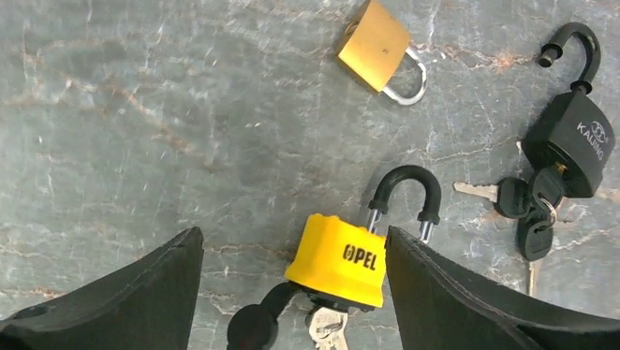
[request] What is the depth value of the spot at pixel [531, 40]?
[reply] 27.5 cm
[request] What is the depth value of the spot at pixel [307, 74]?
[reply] 20.5 cm
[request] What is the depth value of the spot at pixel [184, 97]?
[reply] 18.0 cm
